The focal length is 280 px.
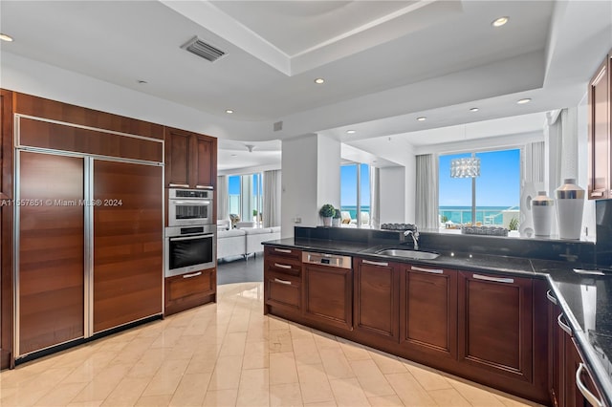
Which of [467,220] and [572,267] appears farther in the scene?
[467,220]

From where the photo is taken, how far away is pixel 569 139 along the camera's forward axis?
10.5 feet

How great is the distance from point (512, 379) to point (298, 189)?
3110 millimetres

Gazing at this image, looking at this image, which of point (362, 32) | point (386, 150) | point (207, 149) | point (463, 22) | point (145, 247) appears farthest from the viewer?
point (386, 150)

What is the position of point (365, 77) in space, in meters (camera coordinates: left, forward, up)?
(-0.62, 2.92, 1.31)

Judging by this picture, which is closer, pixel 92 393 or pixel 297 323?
pixel 92 393

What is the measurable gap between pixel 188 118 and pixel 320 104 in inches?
73.9

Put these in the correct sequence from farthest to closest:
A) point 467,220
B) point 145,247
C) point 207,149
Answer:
point 467,220
point 207,149
point 145,247

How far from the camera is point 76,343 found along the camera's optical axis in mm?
2771

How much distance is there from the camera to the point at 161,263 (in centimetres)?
342

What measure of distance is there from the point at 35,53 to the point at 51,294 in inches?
86.3

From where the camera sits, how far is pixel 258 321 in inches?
134

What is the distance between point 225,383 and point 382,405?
1197 mm

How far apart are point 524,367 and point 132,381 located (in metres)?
2.94

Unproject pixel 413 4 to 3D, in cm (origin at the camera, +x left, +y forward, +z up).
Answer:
(-80, 209, 149)

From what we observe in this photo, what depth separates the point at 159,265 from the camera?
3398 mm

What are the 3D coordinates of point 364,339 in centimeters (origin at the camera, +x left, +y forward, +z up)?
(-59, 282, -137)

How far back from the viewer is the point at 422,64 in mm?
2613

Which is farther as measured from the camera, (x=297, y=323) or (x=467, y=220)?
(x=467, y=220)

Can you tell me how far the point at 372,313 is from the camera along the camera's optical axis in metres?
2.69

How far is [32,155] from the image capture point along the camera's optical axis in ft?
8.13

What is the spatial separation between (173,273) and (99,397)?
62.8 inches

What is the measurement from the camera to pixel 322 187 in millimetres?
4129
